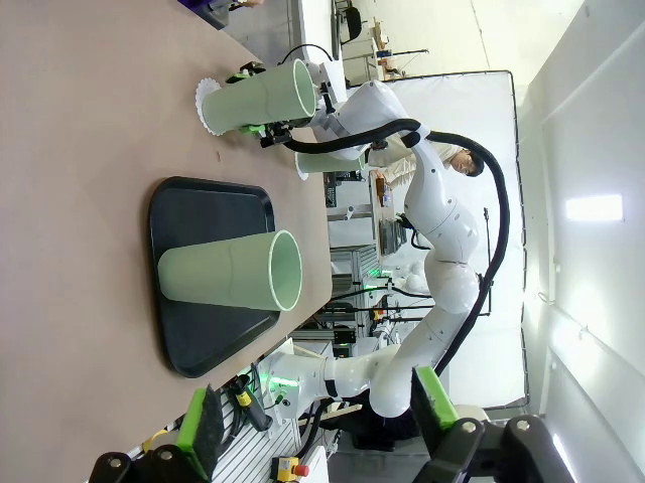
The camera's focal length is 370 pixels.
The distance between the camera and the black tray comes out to 487 mm.
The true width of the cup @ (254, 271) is 70 mm.
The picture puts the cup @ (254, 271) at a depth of 353 mm.
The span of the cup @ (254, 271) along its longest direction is 170 mm.
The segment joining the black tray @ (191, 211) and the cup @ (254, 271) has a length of 190 mm.
